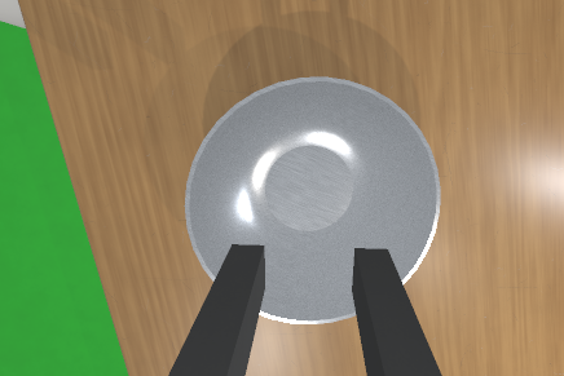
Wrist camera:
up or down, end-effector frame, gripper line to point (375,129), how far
up: 3.6 centimetres

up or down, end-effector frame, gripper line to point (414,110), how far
up: 4.8 centimetres

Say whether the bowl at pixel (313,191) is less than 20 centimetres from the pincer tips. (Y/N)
Y

